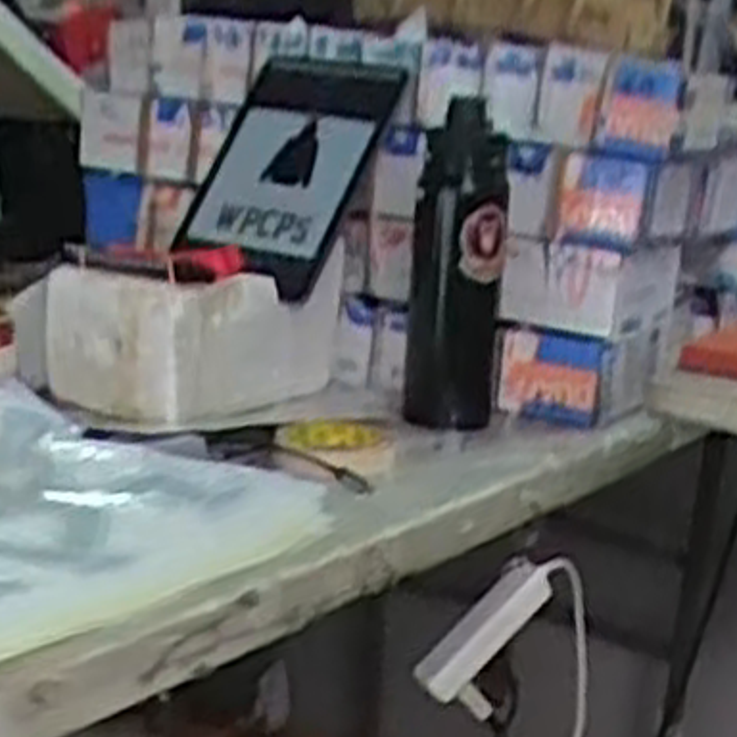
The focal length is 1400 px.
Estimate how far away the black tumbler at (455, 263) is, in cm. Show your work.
Opposite edges: (470, 95), (447, 429)
Real span ≈ 28.2 cm
Span in the image = sqrt((470 - 447)^2 + (429 - 95)^2) = 335 px
Distance from the camera = focal length * real span / span in the image = 1400 * 28.2 / 335 = 117.9 cm
